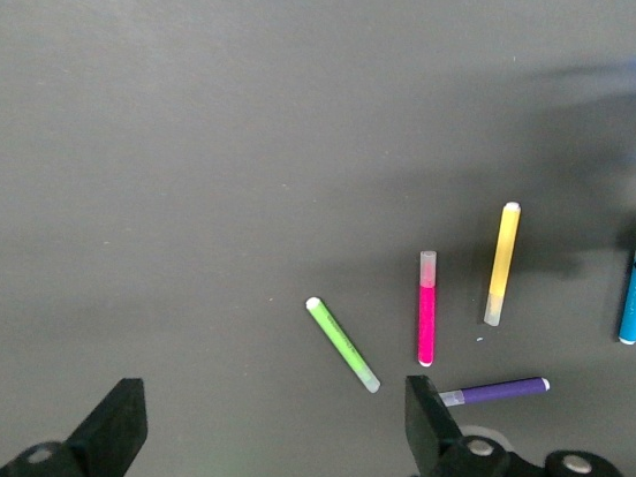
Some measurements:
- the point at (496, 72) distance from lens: 0.401 m
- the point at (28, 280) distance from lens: 0.455 m
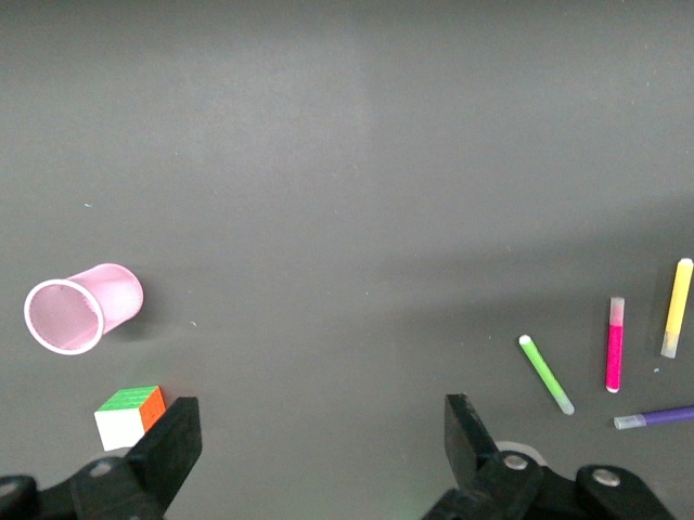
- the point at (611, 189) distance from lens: 0.511 m
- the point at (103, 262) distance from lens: 0.555 m
